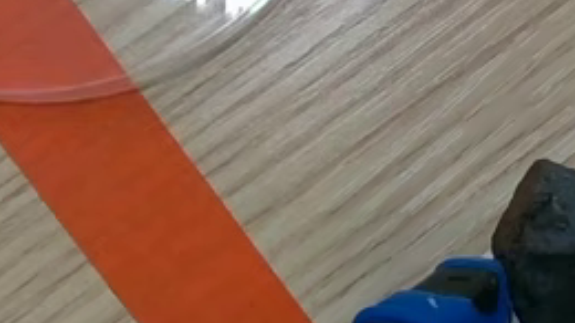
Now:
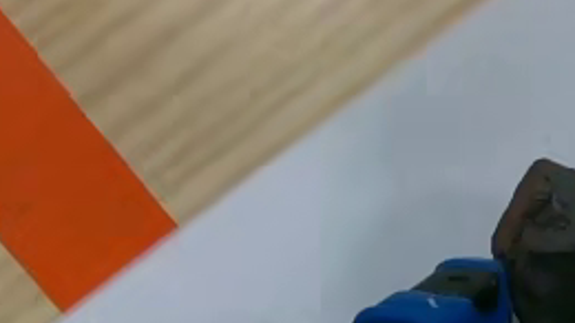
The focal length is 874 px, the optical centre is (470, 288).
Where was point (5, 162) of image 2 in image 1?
[170, 279]
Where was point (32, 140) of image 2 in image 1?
[196, 259]
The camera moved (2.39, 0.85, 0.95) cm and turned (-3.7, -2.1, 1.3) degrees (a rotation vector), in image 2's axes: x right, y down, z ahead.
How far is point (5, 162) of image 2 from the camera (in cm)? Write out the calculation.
In image 1: (170, 279)
Lens distortion: small
Corrected for the turn = (170, 279) rotated by (3.7, 2.1, -1.3) degrees = (204, 229)
Parallax in x = 204 - 5 = 199 px
Pixels from centre = 204 - 470 = -266 px
Depth = (focal length * move right - pixels from centre * move ahead) / parallax = (874 * 2.39 - (-266) * 0.95) / 199 = (2088.86 - (-252.7)) / 199 = 2341.56 / 199 = 11.8 cm
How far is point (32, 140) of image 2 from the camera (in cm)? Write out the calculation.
In image 1: (196, 259)
Lens distortion: small
Corrected for the turn = (196, 259) rotated by (3.7, 2.1, -1.3) degrees = (229, 209)
Parallax in x = 229 - 32 = 197 px
Pixels from centre = 229 - 470 = -241 px
Depth = (focal length * move right - pixels from centre * move ahead) / parallax = (874 * 2.39 - (-241) * 0.95) / 197 = (2088.86 - (-228.95)) / 197 = 2317.81 / 197 = 11.8 cm
